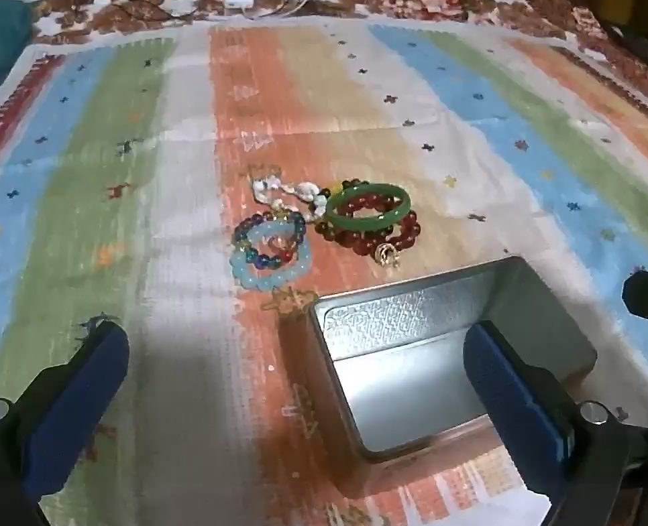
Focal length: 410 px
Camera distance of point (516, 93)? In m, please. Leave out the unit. 0.585
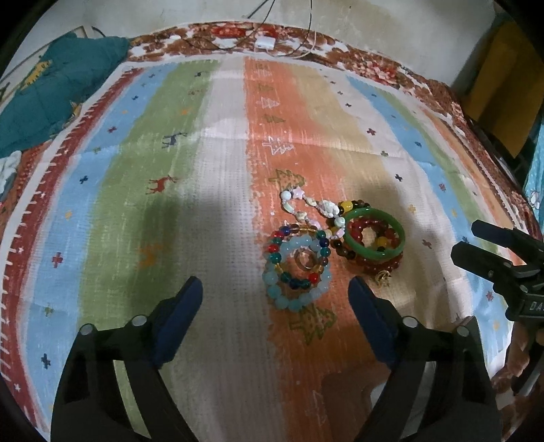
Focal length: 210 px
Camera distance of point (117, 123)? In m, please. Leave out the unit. 0.249
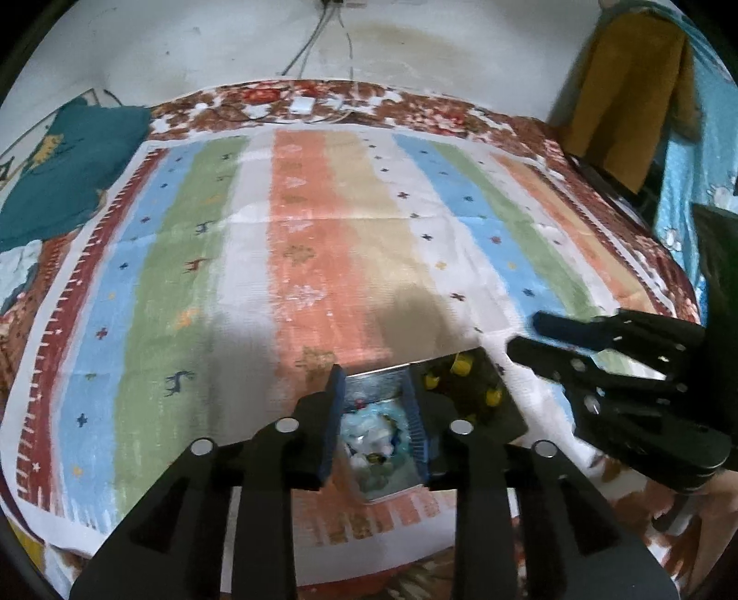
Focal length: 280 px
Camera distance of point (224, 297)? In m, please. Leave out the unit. 0.293
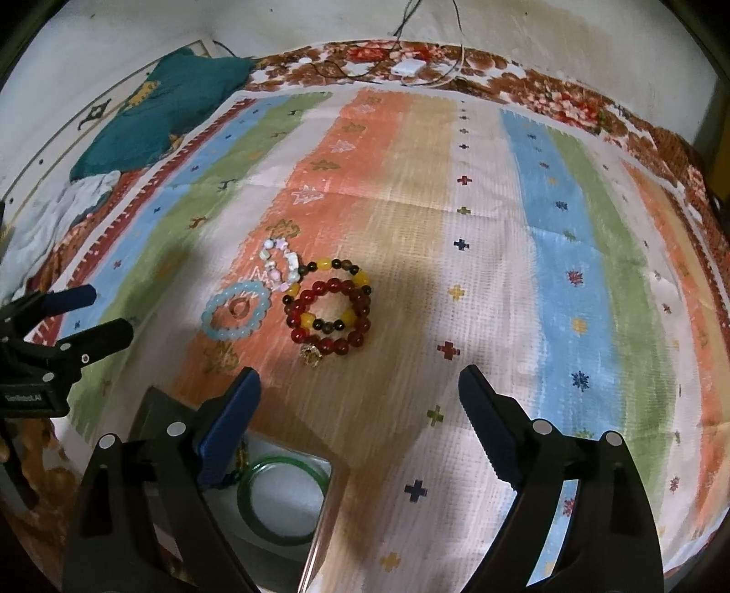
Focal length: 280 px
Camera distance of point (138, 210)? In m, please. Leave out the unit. 0.369
